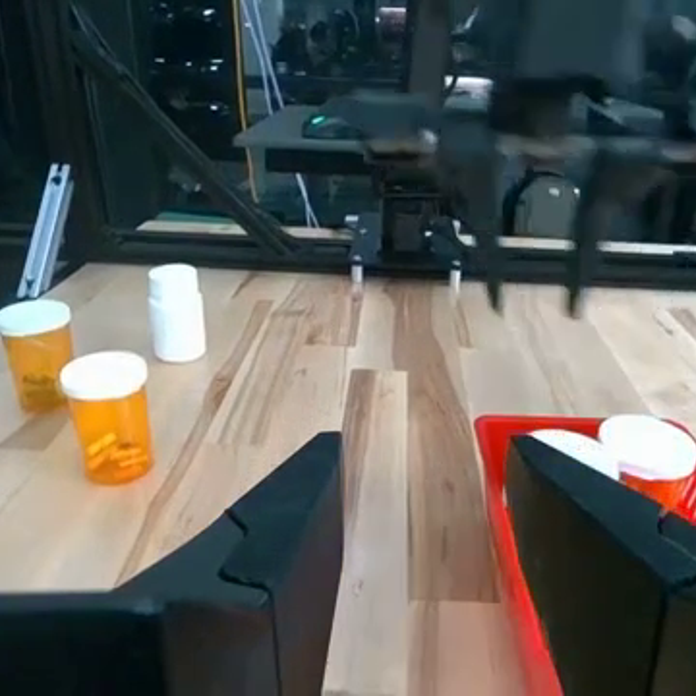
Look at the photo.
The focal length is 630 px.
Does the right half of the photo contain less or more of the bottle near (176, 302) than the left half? Less
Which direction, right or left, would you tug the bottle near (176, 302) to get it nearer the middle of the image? Right
